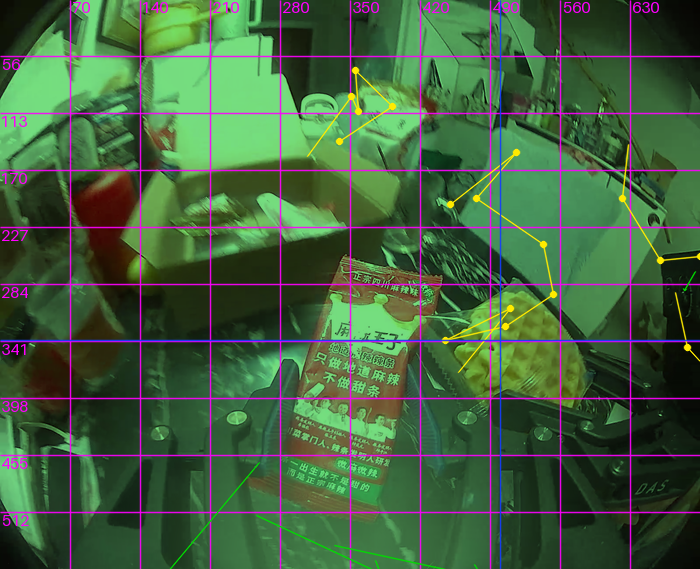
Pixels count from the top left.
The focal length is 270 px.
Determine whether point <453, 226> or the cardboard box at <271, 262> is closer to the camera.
cardboard box at <271, 262>
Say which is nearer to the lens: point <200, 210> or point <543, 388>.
point <543, 388>
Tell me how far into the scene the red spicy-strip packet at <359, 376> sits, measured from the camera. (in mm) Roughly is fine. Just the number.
115
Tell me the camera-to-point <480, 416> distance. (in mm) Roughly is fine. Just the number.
74
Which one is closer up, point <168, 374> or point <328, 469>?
point <328, 469>
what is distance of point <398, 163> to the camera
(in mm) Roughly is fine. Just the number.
437
